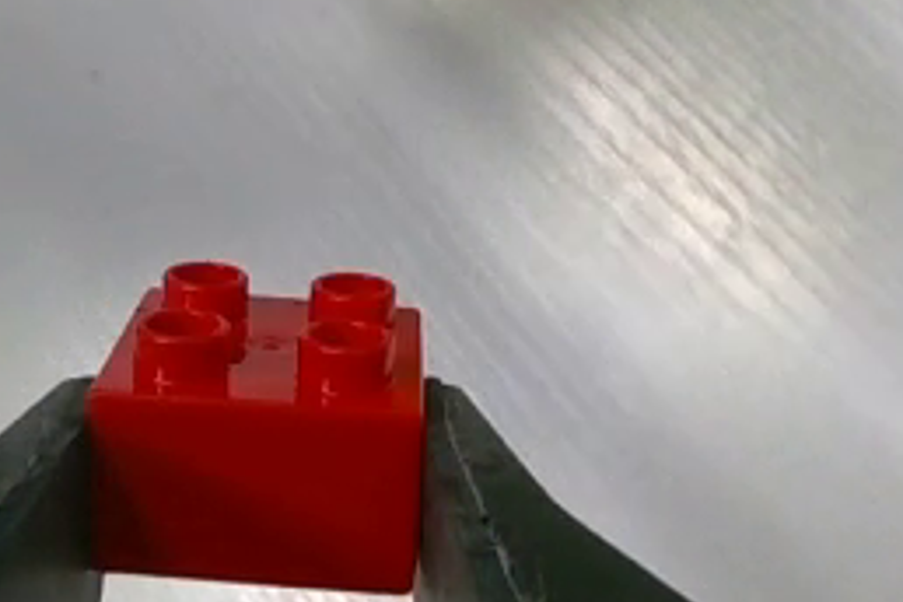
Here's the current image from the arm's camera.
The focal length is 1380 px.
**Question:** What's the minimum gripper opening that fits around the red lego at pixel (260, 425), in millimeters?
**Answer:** About 32 millimeters.

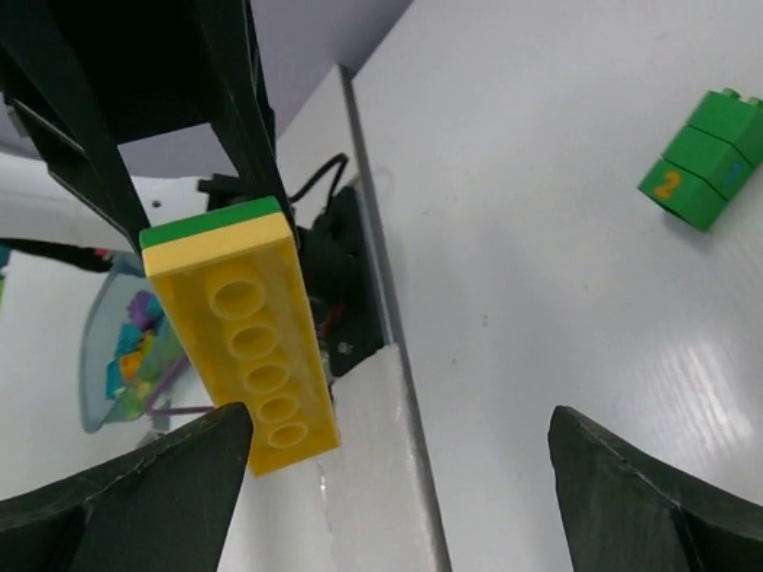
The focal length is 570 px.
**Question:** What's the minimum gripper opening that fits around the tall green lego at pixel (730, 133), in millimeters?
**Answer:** About 42 millimeters.

